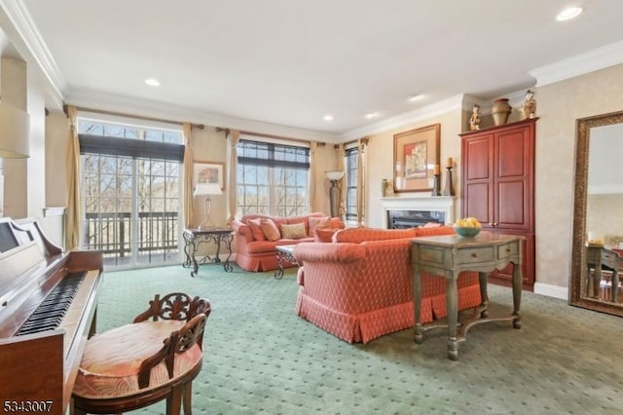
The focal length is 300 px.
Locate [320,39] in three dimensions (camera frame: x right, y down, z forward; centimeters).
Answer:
(10, -175, 315)

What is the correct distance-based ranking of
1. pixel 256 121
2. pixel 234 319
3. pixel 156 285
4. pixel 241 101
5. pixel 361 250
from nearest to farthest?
pixel 361 250 < pixel 234 319 < pixel 156 285 < pixel 241 101 < pixel 256 121

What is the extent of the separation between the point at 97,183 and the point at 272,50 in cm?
385

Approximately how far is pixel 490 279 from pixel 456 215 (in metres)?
1.07

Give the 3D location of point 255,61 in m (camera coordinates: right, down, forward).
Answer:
(-0.68, -1.77, 3.68)

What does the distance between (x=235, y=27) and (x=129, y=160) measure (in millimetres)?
3545

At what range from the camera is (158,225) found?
18.5 ft

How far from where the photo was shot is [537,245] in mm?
3945

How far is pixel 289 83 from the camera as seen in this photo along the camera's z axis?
4.33 metres

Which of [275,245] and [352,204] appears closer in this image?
[275,245]

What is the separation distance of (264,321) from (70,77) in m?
4.26

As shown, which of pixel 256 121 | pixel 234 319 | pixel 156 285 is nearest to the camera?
pixel 234 319

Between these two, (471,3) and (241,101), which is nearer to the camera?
(471,3)

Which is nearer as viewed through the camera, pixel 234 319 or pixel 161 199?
pixel 234 319

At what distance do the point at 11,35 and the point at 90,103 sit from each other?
7.73ft

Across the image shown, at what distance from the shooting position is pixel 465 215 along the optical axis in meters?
4.79

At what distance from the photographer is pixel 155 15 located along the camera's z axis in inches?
109

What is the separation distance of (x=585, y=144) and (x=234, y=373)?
4.40 m

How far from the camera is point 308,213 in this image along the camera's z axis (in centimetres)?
707

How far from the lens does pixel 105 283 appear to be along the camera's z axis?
168 inches

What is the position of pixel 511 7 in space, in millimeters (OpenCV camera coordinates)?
(1745, -1745, 2643)

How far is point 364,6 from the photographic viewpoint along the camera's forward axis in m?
2.63

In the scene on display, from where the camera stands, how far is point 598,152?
135 inches
